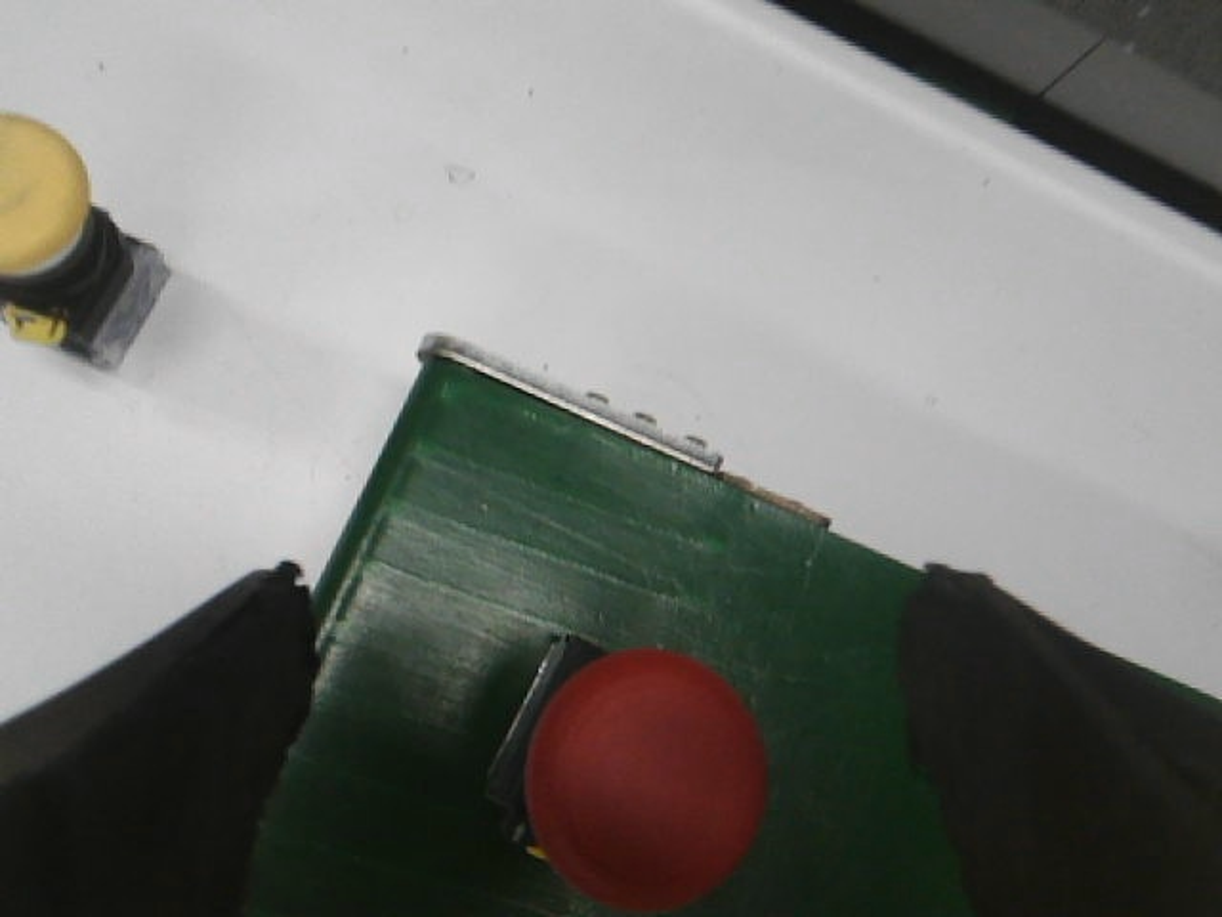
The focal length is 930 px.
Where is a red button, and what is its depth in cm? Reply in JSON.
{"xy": [646, 765], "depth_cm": 15.1}
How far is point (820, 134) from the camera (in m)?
0.345
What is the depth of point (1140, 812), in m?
0.071
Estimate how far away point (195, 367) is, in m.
0.283
